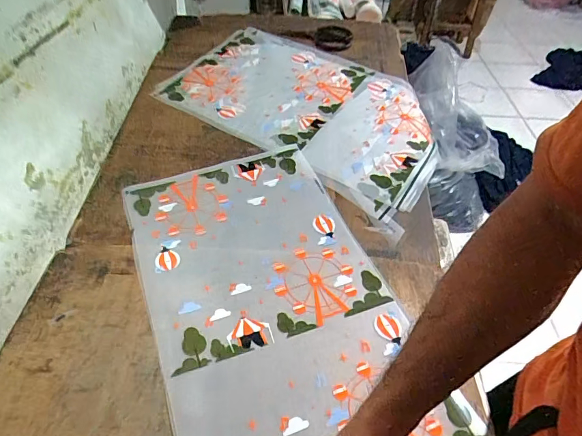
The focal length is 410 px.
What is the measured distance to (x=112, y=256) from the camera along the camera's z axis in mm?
641

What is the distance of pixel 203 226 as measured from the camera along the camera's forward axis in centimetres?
69.2

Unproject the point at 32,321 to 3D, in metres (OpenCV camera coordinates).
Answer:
(-0.351, 0.141, 0.554)

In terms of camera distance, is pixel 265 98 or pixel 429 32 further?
pixel 429 32

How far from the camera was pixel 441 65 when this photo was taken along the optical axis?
1815 mm

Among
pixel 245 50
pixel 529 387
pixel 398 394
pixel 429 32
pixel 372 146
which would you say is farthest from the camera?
pixel 429 32

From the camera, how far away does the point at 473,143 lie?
1875 mm

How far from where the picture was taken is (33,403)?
476mm

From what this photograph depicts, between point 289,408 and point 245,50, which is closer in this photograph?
point 289,408

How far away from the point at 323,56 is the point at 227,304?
686mm

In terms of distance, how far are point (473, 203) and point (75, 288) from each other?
1627 mm

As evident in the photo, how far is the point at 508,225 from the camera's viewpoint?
1.139 ft

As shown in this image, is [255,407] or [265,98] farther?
[265,98]

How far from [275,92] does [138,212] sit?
0.418m

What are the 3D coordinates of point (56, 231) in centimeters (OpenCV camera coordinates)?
(-36.6, 2.1, 63.8)

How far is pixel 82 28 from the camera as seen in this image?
0.683 meters

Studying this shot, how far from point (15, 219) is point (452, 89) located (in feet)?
5.285

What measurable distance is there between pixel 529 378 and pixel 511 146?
5.668 ft

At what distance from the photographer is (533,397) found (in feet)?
1.461

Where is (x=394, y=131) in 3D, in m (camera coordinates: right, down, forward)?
(0.213, -0.178, 0.852)

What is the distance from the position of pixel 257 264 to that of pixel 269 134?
315mm

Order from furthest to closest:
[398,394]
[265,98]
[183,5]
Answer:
[183,5], [265,98], [398,394]

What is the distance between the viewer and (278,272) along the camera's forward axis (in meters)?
0.632
